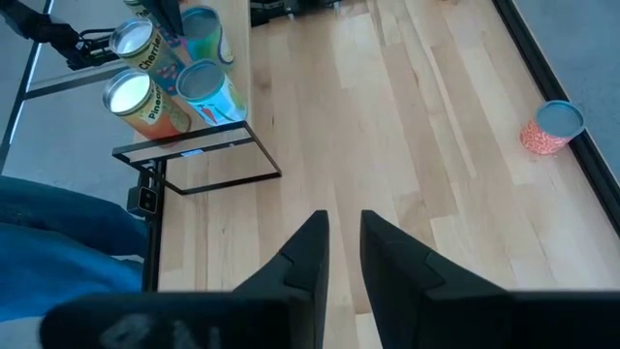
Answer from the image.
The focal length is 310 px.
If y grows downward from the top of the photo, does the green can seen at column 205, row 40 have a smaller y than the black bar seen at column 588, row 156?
Yes.
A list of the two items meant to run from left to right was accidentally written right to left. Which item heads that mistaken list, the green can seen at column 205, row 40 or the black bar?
The black bar.
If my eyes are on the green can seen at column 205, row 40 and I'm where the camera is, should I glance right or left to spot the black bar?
Right.
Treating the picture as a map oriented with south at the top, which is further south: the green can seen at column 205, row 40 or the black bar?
The green can.
